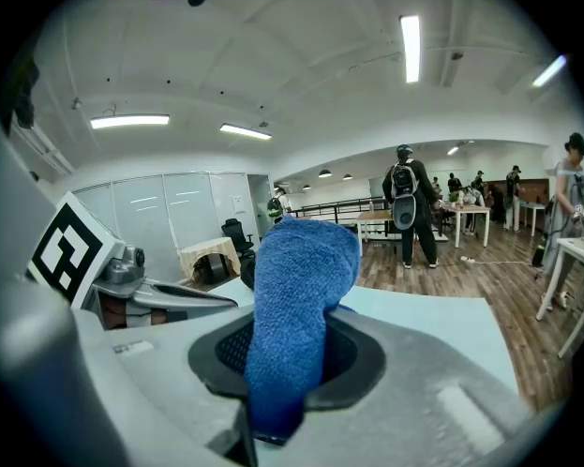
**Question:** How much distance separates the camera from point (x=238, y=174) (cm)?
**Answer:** 349.4

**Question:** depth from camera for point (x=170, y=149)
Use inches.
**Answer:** 87.1

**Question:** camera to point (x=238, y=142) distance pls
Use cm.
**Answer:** 339.9

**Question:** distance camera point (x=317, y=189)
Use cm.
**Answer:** 608.5

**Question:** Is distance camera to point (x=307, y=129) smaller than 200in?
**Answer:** Yes.

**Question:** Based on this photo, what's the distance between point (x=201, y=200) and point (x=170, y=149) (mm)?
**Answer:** 1351

